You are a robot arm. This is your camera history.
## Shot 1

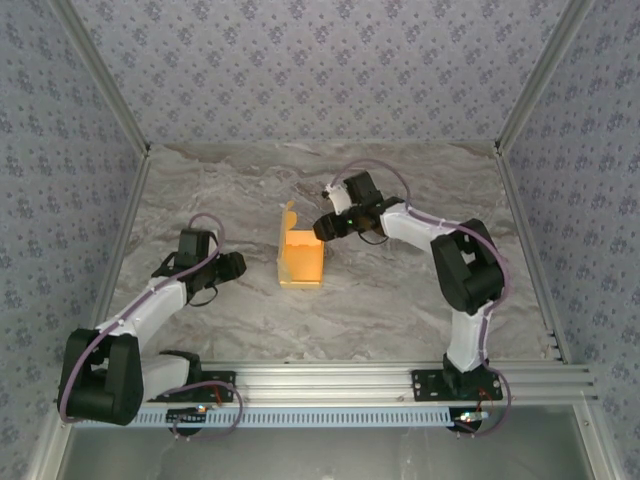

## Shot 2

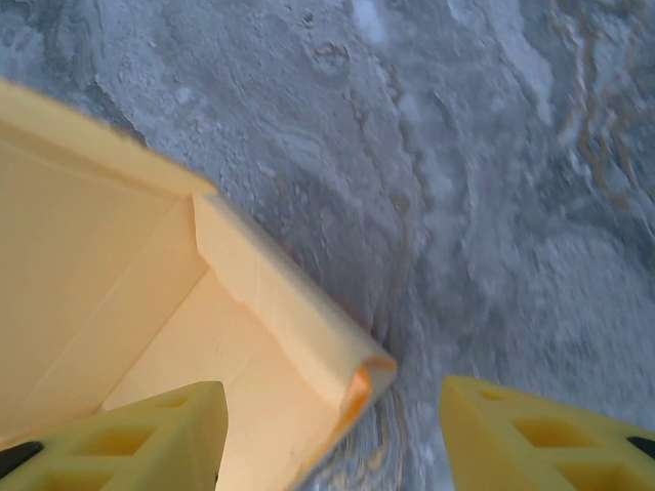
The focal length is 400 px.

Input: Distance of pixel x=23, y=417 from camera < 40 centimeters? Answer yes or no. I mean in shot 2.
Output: Yes
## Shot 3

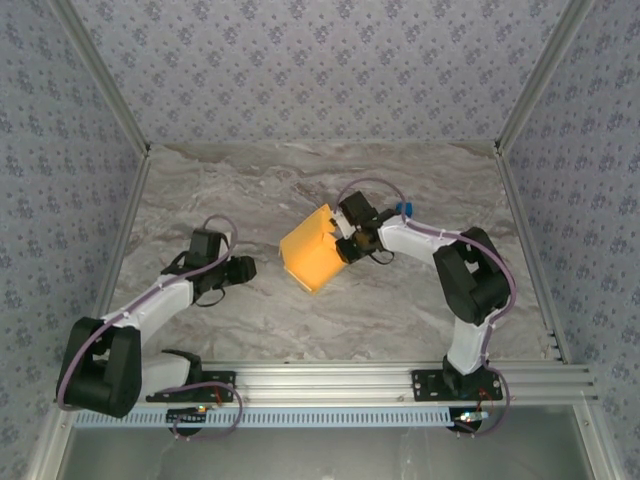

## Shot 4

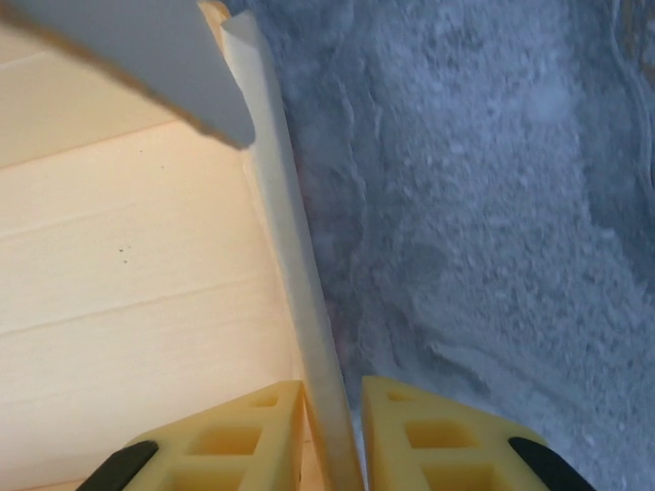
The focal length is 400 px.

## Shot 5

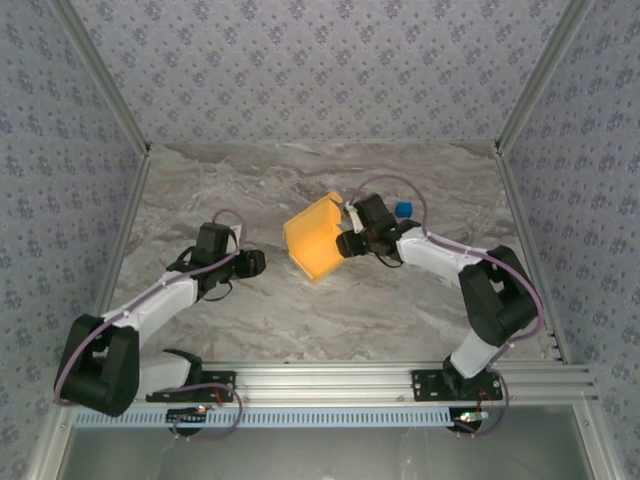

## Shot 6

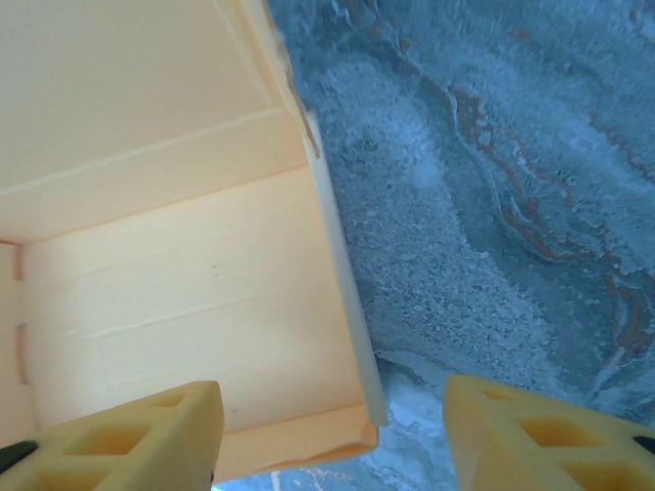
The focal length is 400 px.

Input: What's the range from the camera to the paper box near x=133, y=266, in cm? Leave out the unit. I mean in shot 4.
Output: 11.7
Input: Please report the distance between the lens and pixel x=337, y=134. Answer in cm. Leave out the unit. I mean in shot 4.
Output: 11.3
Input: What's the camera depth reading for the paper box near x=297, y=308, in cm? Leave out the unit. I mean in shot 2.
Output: 13.4
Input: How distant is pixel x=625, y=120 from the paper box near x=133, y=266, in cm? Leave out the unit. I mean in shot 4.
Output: 14.3
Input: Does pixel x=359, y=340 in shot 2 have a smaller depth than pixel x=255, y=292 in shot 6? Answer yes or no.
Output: Yes
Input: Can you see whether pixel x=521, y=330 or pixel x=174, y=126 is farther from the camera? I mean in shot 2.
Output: pixel x=174, y=126
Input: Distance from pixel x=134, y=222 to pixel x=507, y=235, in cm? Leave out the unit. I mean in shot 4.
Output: 10.7
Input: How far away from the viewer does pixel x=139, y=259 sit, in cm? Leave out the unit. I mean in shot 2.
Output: 16.5
